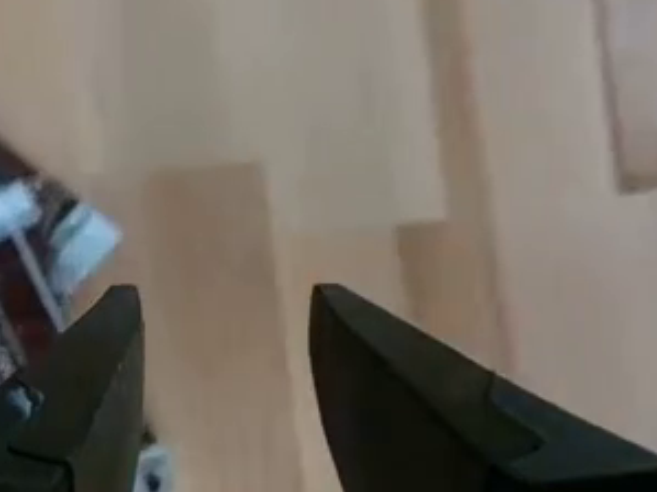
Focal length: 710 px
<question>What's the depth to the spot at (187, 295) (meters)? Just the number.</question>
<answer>0.168</answer>
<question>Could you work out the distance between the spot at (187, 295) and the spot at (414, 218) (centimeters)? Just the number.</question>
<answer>5.8</answer>
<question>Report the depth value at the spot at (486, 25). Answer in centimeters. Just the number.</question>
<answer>18.3</answer>
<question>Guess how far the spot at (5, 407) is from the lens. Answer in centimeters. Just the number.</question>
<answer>6.4</answer>
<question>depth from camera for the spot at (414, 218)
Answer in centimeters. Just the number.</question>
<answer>18.1</answer>
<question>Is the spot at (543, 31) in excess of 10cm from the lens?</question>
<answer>yes</answer>
